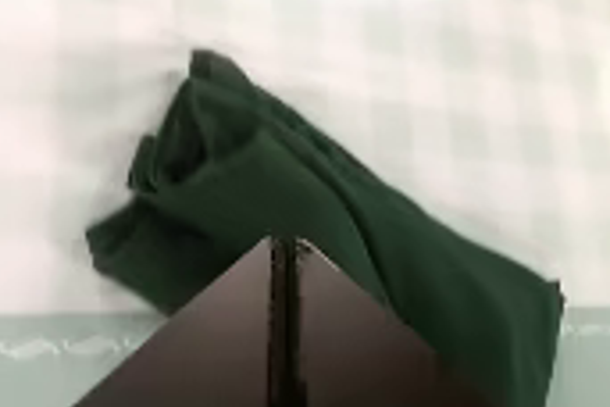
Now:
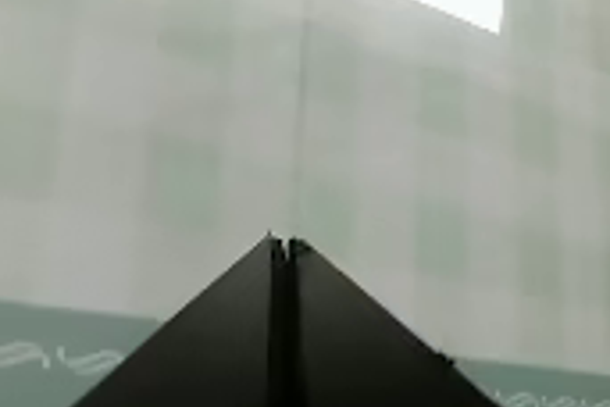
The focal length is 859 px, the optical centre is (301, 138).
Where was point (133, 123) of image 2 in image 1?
[38, 159]
